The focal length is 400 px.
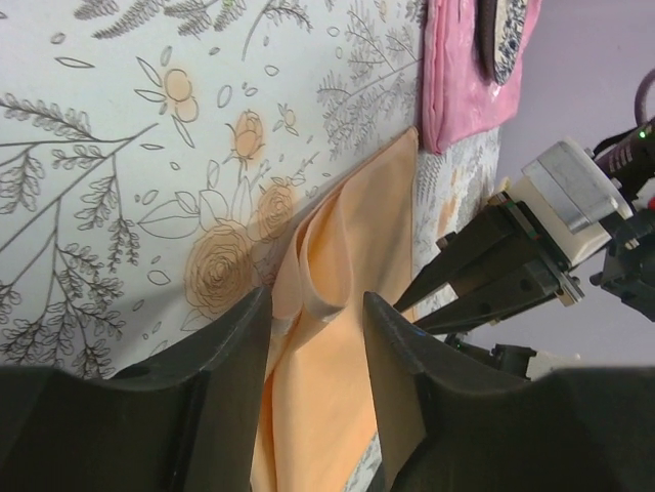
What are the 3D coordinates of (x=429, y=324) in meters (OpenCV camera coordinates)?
(0.075, 0.051, 0.275)

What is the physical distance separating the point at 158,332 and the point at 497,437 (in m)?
0.127

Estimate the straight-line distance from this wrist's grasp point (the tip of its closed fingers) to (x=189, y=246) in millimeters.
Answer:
51

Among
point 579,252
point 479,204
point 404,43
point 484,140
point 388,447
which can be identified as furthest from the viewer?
point 479,204

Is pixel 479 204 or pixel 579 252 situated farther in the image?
pixel 479 204

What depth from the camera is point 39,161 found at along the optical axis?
0.101 metres

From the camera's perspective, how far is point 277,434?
0.221 metres

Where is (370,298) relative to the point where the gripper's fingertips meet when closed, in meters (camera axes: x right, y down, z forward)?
(0.018, -0.002, -0.018)

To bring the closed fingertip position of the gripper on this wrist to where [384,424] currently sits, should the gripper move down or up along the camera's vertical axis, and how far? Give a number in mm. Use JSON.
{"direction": "down", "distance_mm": 27}

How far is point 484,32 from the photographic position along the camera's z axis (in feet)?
1.367

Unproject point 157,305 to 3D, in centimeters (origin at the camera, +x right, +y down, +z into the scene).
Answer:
(-5.7, 2.0, 14.2)

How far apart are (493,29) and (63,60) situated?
435 millimetres

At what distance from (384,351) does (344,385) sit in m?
0.208

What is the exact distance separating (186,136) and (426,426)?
11.9 centimetres

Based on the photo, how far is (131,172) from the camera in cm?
12.3

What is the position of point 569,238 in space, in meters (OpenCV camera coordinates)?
(0.144, -0.007, 0.229)

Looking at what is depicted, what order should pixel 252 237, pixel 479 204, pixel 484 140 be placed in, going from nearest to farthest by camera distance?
pixel 252 237
pixel 484 140
pixel 479 204

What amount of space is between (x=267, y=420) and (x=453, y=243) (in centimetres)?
15.9

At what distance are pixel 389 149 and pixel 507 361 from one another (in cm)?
49.3

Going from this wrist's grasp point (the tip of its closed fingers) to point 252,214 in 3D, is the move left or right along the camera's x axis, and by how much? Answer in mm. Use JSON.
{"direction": "left", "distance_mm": 28}

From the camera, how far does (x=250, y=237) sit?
7.03 inches

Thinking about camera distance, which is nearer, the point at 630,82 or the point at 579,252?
the point at 579,252

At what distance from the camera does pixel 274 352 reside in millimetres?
202

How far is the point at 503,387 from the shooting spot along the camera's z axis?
4.0 cm

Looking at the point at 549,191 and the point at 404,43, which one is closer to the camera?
the point at 549,191

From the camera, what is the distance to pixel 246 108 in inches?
6.31

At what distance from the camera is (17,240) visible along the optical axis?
10.0 cm
